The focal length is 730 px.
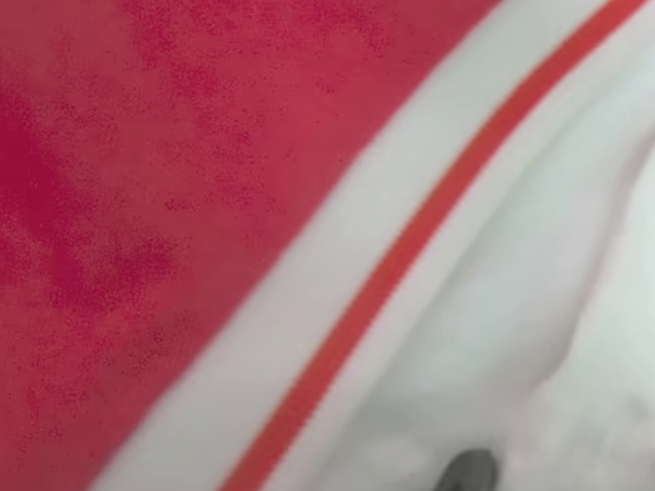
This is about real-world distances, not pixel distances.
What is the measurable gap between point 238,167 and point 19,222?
0.025 m

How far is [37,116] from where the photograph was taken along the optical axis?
10.3 centimetres

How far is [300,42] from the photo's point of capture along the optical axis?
0.356 feet

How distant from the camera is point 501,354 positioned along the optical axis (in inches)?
3.98

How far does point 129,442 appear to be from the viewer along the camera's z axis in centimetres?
10.2

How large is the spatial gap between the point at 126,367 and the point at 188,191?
2.3 centimetres

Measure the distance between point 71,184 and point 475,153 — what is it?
5.2cm

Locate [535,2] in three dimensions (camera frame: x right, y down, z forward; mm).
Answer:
(31, -38, 114)

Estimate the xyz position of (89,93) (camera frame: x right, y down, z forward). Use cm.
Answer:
(-2.7, -1.8, 10.4)

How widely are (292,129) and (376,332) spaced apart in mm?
30

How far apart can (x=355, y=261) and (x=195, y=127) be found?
0.026 meters

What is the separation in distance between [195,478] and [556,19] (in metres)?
0.085

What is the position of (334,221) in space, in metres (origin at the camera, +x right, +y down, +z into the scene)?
(0.001, -0.003, 0.108)

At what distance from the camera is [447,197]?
110mm

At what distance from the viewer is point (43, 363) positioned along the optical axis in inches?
3.95

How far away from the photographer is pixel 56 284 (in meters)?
0.102

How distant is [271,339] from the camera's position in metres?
0.106

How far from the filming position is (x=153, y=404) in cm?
10.3
